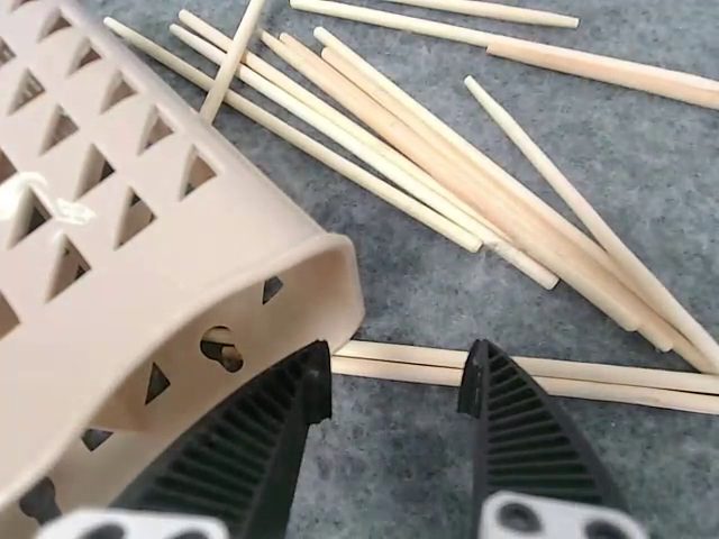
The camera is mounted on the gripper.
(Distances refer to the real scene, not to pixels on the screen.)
The direct distance between the point at [679, 456] and the point at [354, 313] works out to 10.9cm.
The straight-line distance between the point at [518, 273] and the point at [28, 236] is 14.3cm.
distance from the point at [47, 138] to the point at [318, 392] is roughly 8.2cm
As far as I can tell, the point at [354, 313] is 16.7cm from the camera.
In this image, the depth of the point at [47, 138] is roughly 11.1cm.
Looking through the camera, the point at [518, 273] is about 17.9cm away.
The camera is separated from the point at [679, 456] by 15.5cm.
From where the picture was taken, the point at [318, 392] is about 11.8cm away.
